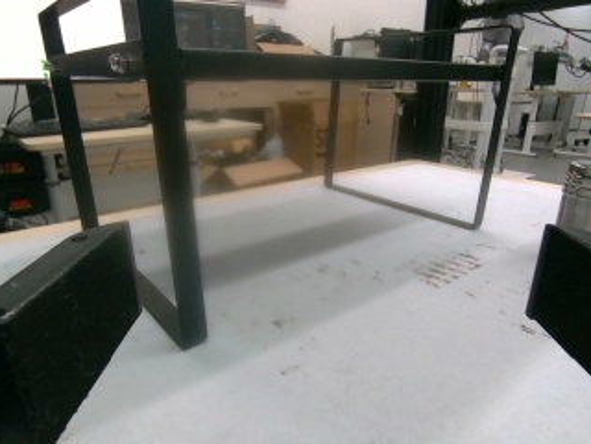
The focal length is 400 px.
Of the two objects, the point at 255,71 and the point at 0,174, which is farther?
the point at 0,174

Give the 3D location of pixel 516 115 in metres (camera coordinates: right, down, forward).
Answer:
(1.665, -0.802, 3.023)

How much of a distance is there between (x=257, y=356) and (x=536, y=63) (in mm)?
3470

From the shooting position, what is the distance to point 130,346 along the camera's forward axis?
0.217 meters

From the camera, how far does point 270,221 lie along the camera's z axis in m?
0.413

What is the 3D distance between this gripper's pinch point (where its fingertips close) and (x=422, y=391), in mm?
115

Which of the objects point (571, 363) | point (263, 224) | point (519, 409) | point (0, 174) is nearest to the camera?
point (519, 409)

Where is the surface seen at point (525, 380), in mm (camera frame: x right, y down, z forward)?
(113, 78, 196)

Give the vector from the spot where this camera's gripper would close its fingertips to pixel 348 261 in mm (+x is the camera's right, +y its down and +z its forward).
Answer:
(34, 24, 209)

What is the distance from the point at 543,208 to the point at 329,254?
0.294 metres

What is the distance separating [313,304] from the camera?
0.259 meters

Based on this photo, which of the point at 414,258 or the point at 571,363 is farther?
the point at 414,258

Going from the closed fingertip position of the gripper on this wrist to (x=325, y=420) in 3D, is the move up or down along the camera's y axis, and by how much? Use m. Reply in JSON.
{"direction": "down", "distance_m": 0.077}

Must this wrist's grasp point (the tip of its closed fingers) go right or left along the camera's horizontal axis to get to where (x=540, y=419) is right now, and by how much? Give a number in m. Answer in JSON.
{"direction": "right", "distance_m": 0.098}

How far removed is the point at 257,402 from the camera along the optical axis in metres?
0.180

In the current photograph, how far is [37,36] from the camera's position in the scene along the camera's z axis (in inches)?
52.97

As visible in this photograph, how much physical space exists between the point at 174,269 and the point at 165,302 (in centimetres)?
4.1

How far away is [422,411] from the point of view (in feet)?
0.578

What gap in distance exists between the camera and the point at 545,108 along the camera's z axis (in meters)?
3.129

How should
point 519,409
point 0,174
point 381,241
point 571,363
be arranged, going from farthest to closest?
point 0,174, point 381,241, point 571,363, point 519,409

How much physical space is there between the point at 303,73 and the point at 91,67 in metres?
0.119

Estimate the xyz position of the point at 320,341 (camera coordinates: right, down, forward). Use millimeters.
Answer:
(14, 66, 223)

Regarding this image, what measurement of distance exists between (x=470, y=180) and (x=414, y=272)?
0.348m

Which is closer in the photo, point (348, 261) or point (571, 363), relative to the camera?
point (571, 363)

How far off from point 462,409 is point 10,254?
34.9 cm

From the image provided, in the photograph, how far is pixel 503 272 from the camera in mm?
307

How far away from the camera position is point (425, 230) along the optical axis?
1.283 feet
